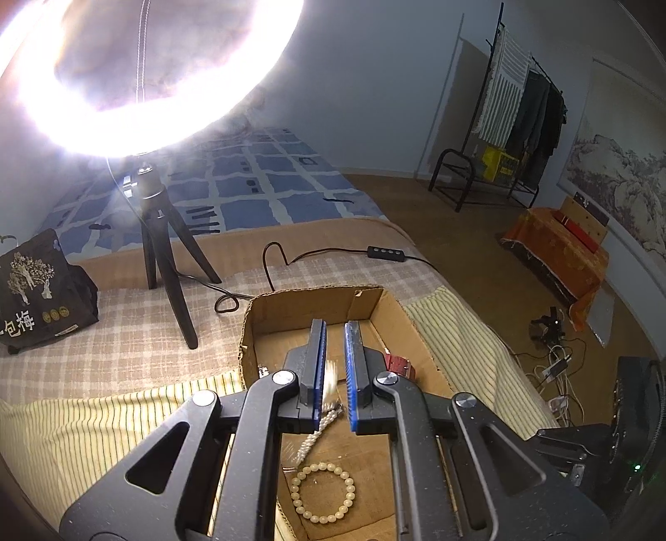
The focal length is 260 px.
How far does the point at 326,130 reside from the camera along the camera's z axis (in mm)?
1473

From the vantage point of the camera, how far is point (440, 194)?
71.69 inches

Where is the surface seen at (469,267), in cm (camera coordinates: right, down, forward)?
(65.8, 2.2, 112.2)

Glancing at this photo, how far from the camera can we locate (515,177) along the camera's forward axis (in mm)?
1783

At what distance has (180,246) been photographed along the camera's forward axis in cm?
37.8

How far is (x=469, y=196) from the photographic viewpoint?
1.940m

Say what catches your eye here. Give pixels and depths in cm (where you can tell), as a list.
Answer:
- long pearl necklace (316, 437)
- open cardboard box (308, 298): 28.2 cm
- black bag (38, 300)
- tripod (167, 266): 22.6 cm
- cream bead bracelet (323, 493)
- red-strapped watch (400, 364): 22.4 cm

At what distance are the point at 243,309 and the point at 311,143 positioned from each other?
4.697 ft

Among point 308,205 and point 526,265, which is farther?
point 526,265

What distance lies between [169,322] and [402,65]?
6.073 feet

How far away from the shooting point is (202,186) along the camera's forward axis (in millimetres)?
599

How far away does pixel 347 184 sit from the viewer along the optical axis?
0.751 m

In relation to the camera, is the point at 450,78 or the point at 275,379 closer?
the point at 275,379

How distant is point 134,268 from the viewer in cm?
31.9

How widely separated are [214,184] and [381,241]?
0.459 meters

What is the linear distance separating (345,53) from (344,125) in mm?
496

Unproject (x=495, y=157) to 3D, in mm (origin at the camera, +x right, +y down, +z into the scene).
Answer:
(1266, -830, 1595)
